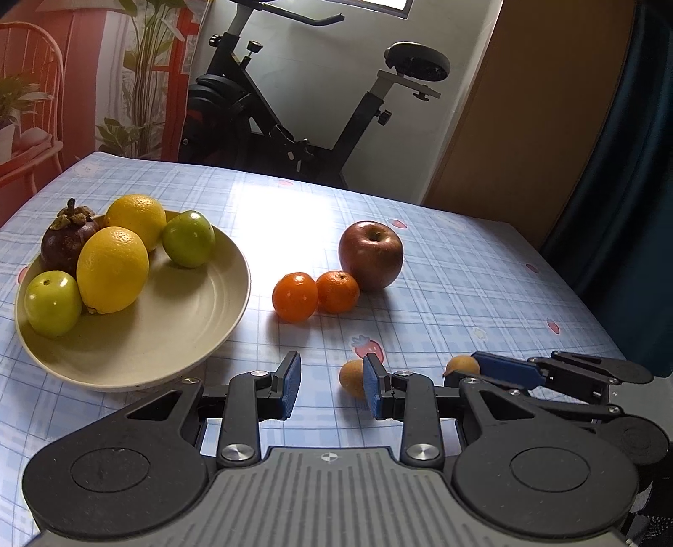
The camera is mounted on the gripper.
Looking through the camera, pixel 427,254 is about 0.400 m away.
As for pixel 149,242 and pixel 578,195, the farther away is pixel 578,195.
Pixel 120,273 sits 0.170 m from the camera.
